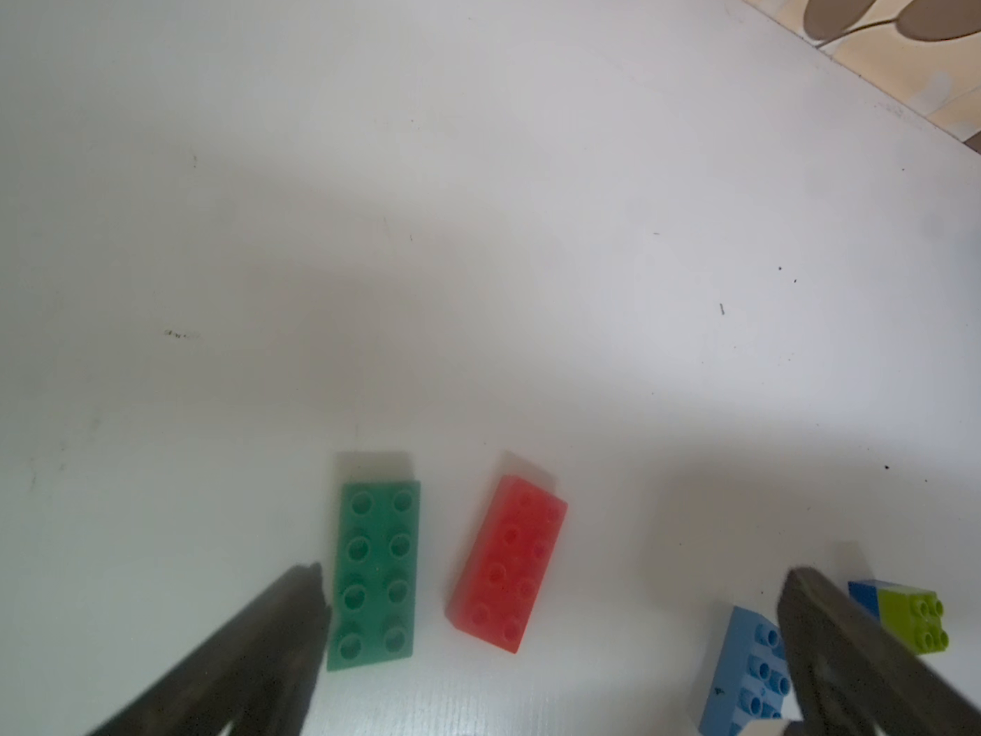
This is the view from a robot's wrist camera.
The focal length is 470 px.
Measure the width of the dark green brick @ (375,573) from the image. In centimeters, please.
It measures about 3.1 centimeters.
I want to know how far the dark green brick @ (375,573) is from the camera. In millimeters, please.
I'd estimate 189 millimeters.
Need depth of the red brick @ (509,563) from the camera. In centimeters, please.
Depth: 21.0 centimeters.
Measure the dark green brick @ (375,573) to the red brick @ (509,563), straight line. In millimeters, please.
approx 57 millimeters
